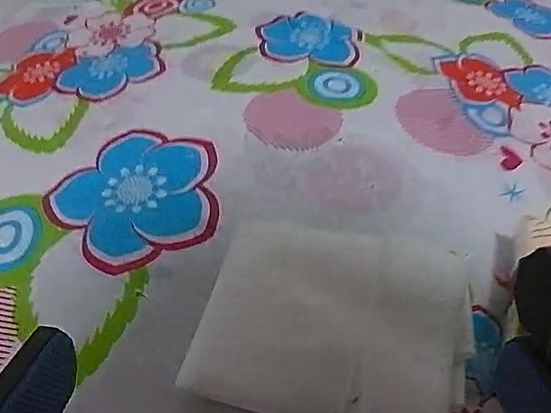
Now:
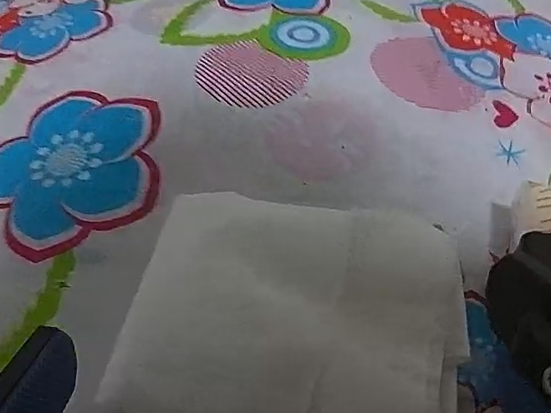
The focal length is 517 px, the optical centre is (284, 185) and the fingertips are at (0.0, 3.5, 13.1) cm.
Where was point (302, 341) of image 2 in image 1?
[343, 339]
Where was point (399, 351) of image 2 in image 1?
[420, 347]
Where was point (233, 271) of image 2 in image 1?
[287, 284]
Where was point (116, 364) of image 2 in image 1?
[191, 358]
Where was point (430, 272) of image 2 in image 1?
[444, 288]
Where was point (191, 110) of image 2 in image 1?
[241, 151]
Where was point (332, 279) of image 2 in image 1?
[366, 291]
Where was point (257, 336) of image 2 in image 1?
[307, 335]
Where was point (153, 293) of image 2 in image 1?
[221, 301]
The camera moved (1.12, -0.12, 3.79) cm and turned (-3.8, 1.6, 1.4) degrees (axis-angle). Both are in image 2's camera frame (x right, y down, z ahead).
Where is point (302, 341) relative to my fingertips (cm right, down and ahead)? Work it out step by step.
In image 1: (343, 339)
Lens distortion: small
Without the rotation = (343, 339) rotated by (3.8, -1.6, -1.4) degrees = (331, 301)
Disparity in y = 301 − 341 = -40 px
Pixels from centre = 301 − 185 = 116 px
Depth = (focal length × move down − pixels from centre × move ahead) / disparity = (517 × (-0.12) − 116 × 3.79) / (-40) = (-62.04 − 439.64) / (-40) = -501.68 / (-40) = 12.5 cm
Right of the camera = (x − centre x) × depth / focal length = (302 − 284) × 12.5 / 517 = 0.4 cm
Down from the camera = (y − centre y) × depth / focal length = (341 − 185) × 12.5 / 517 = 3.8 cm
Offset = (right, down, depth) − fingertips = (0.4, 3.8, 12.5) − (0.0, 3.5, 13.1) = (0.4, 0.3, -0.6) cm
Would closing now pinch that exact spot? yes
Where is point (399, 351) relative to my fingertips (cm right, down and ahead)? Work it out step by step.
In image 1: (420, 347)
Lens distortion: noticeable, but triangulation still works here
Without the rotation = (420, 347) rotated by (3.8, -1.6, -1.4) degrees = (406, 306)
Disparity in y = 306 − 351 = -45 px
Pixels from centre = 306 − 185 = 121 px
Depth = (focal length × move down − pixels from centre × move ahead) / disparity = (517 × (-0.12) − 121 × 3.79) / (-45) = (-62.04 − 458.59) / (-45) = -520.63 / (-45) = 11.6 cm
Right of the camera ≈ 2.7 cm
Down from the camera ≈ 3.9 cm
Offset = (right, down, depth) − fingertips = (2.7, 3.9, 11.6) − (0.0, 3.5, 13.1) = (2.7, 0.4, -1.5) cm
Would closing now pinch that exact spot? maybe
